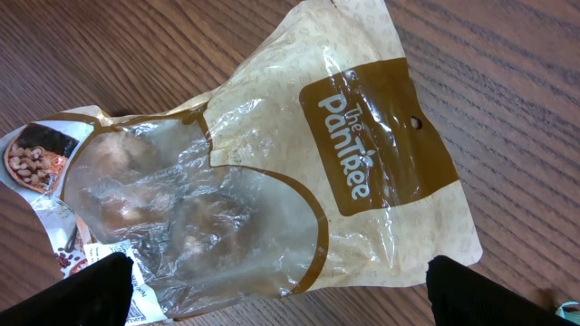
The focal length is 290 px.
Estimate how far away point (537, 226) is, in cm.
14.6
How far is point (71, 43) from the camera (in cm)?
19.0
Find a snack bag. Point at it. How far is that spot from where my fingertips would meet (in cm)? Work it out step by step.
Where the fingertips would meet: at (286, 269), depth ≈ 9.5 cm
Snack bag: at (275, 191), depth ≈ 14.2 cm
Forward = object depth - fingertip depth = 14.2 - 9.5 = 4.7 cm
Right of the fingertips ≈ -0.6 cm
Down from the fingertips ≈ -2.1 cm
Distance = sqrt(forward^2 + right^2 + down^2) = sqrt(4.7^2 + (-0.6)^2 + (-2.1)^2) = 5.2 cm
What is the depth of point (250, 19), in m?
0.167
